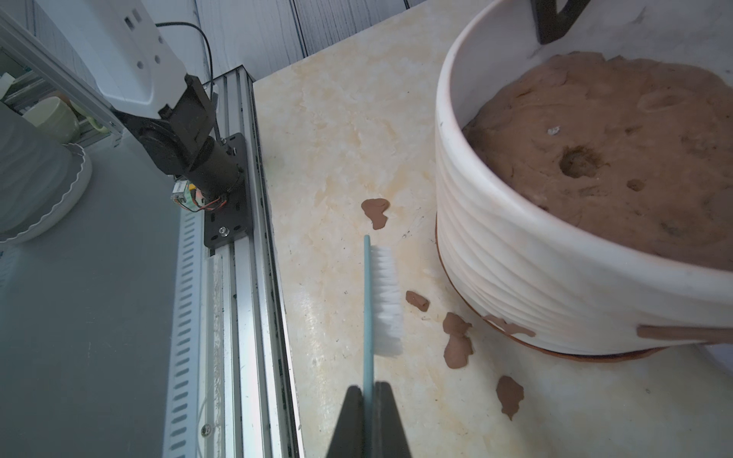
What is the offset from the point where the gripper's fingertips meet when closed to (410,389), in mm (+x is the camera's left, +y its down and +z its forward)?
(-43, 75, 134)

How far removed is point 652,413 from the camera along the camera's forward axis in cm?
18.5

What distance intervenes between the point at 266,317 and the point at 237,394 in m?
0.074

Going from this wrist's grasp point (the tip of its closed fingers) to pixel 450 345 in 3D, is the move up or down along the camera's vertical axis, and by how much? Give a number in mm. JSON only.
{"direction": "down", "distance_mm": 40}

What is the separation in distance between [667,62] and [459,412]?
27.4cm

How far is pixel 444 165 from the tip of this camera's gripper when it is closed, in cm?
10.5

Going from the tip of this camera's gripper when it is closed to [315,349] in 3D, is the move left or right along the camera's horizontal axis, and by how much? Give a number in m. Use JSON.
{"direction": "left", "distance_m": 0.049}

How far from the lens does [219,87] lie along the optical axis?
53.8cm

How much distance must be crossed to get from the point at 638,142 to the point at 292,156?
0.375 meters

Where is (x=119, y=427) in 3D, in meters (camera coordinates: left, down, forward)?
(0.266, 0.192, 0.280)

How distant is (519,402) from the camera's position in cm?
20.7

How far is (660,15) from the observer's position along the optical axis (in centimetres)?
15.7

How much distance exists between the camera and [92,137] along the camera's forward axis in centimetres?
57.4

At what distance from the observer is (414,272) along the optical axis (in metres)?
0.273

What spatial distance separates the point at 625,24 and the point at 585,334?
18.6 centimetres

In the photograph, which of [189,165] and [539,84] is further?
[189,165]

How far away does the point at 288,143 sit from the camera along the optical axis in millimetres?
416

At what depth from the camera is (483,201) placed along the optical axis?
11.5 centimetres

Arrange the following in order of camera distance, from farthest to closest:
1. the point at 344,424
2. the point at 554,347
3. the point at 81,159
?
the point at 81,159
the point at 554,347
the point at 344,424

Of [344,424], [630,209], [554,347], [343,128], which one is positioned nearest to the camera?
[344,424]

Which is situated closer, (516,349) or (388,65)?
(516,349)

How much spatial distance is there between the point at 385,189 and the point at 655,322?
0.844 ft

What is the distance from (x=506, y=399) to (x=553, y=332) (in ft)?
0.282

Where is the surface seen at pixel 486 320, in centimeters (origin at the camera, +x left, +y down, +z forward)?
(-11.0, 6.8, 22.9)

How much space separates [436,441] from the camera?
0.210 metres

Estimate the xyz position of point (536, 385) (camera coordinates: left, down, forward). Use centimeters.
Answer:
(-14.1, 11.1, 20.8)
